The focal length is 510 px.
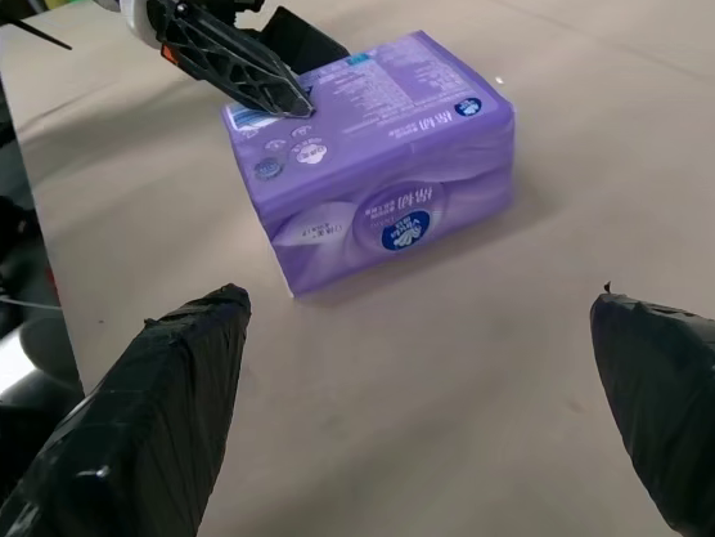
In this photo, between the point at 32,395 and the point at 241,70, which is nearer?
the point at 241,70

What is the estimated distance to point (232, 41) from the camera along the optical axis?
232mm

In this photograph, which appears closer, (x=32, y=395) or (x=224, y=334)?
(x=224, y=334)

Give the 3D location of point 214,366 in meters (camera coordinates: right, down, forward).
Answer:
(-0.023, 0.016, 0.082)

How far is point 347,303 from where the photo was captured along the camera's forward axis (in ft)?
0.761

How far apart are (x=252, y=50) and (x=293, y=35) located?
77mm

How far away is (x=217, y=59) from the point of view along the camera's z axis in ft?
0.786

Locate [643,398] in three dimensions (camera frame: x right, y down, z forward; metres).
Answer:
(0.046, 0.021, 0.079)

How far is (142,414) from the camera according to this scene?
0.060 m

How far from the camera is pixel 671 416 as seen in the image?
0.072 meters

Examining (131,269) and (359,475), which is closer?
(359,475)

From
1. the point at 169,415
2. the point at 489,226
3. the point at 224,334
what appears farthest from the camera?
the point at 489,226

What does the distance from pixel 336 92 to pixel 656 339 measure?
0.198 metres

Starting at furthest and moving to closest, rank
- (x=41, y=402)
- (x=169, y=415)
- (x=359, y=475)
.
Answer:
(x=41, y=402)
(x=359, y=475)
(x=169, y=415)

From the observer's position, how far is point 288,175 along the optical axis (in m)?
0.206

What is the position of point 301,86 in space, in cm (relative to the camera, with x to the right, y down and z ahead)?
(-2.8, -9.0, 25.0)

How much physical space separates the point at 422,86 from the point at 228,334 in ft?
0.574

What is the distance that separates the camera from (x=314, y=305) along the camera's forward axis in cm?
23.5

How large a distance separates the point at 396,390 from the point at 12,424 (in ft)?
0.978

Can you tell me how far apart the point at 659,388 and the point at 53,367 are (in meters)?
0.425

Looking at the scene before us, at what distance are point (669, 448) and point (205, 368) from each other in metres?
0.070

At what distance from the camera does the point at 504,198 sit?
0.783ft

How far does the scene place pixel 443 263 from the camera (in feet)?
0.773
